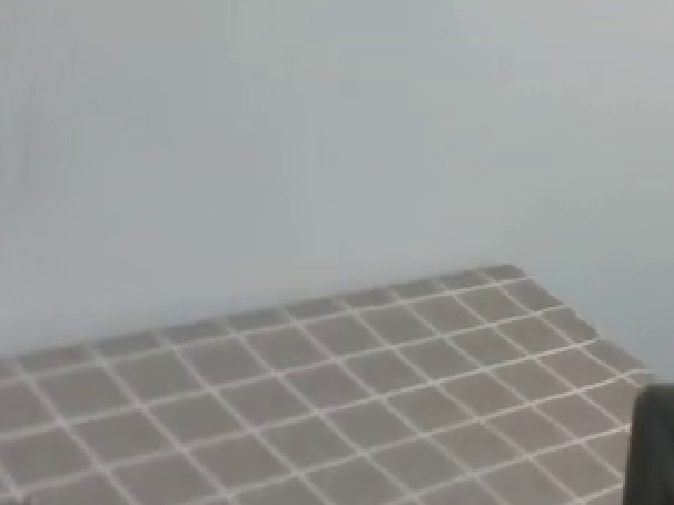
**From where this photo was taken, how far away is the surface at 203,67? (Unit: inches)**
The camera is 27.1 in from the surface at 203,67.

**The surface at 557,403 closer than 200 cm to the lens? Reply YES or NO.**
YES

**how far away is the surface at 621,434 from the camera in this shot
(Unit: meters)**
0.811 m.

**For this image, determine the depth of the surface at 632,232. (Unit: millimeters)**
Its depth is about 1002 mm.

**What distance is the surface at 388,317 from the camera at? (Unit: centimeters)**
Estimated at 86.8 cm.

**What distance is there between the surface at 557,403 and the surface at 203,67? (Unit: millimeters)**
Close to 305 mm.

